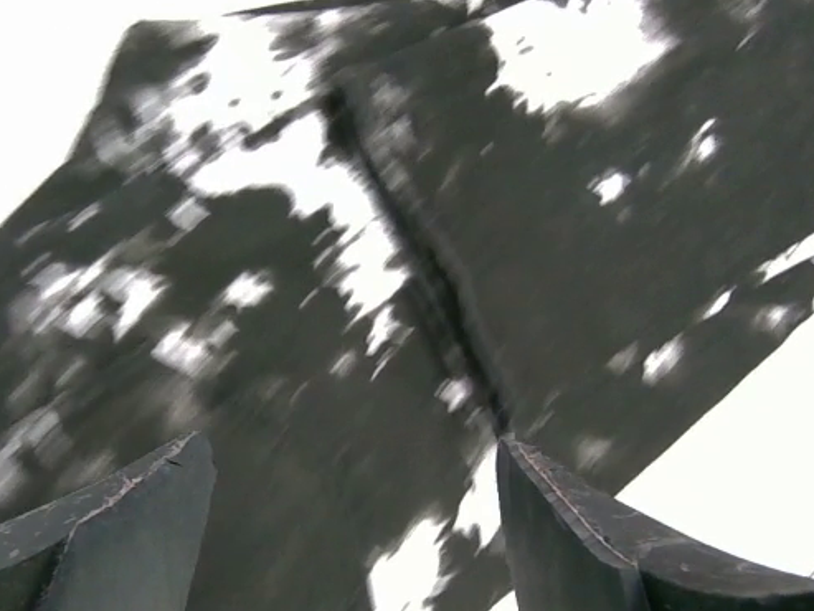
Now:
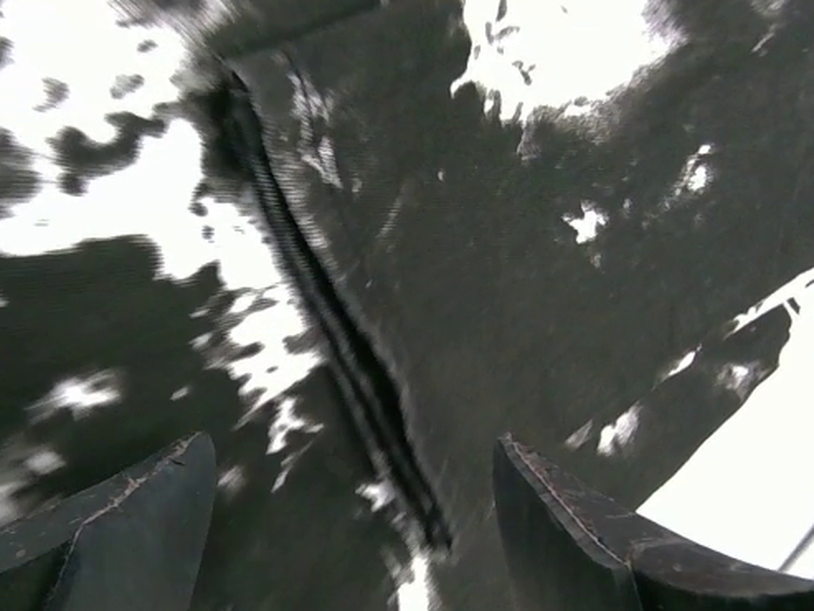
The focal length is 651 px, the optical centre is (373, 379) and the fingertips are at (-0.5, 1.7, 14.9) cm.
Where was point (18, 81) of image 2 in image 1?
[213, 95]
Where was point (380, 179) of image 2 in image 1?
[441, 148]
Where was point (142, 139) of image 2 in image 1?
[283, 126]
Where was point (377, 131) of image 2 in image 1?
[434, 117]
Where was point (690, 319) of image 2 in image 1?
[716, 264]
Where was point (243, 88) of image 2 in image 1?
[347, 87]
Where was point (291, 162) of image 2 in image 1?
[378, 135]
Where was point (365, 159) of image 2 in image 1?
[428, 135]
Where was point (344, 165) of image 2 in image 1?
[414, 139]
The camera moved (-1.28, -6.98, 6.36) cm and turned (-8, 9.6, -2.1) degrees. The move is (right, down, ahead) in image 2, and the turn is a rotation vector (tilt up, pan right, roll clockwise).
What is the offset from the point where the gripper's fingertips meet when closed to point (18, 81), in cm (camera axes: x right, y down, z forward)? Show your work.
Match in image 1: (213, 95)
Lens distortion: small
Corrected for the turn = (213, 95) rotated by (8, -9.6, 2.1) degrees = (87, -52)
Shift in y = -52 - 81 = -133 px
Pixels from centre = -52 - 379 = -431 px
Depth = (focal length * move down - pixels from centre * move ahead) / shift = (651 * (-6.98) - (-431) * 6.36) / (-133) = (-4543.98 - (-2741.16)) / (-133) = -1802.82 / (-133) = 13.6 cm
Right of the camera ≈ -7.6 cm
Down from the camera ≈ -6.3 cm
From the fingertips = (right, down, depth) - fingertips = (-7.6, -6.3, 13.6) - (-0.5, 1.7, 14.9) = (-7.1, -8.0, -1.3) cm
If I closed now, would that point be between the fingertips? no
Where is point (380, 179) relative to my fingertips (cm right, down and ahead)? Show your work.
Match in image 1: (441, 148)
Lens distortion: small
Corrected for the turn = (441, 148) rotated by (8, -9.6, 2.1) degrees = (343, 42)
Shift in y = 42 - 179 = -137 px
Pixels from centre = 42 - 379 = -337 px
Depth = (focal length * move down - pixels from centre * move ahead) / shift = (651 * (-6.98) - (-337) * 6.36) / (-137) = (-4543.98 - (-2143.32)) / (-137) = -2400.66 / (-137) = 17.5 cm
Right of the camera = (x - centre x) * depth / focal length = (380 - 373) * 17.5 / 651 = 0.2 cm
Down from the camera = (y - centre y) * depth / focal length = (179 - 379) * 17.5 / 651 = -5.4 cm
From the fingertips = (right, down, depth) - fingertips = (0.2, -5.4, 17.5) - (-0.5, 1.7, 14.9) = (0.7, -7.1, 2.6) cm
If I closed now, would that point be between the fingertips? no
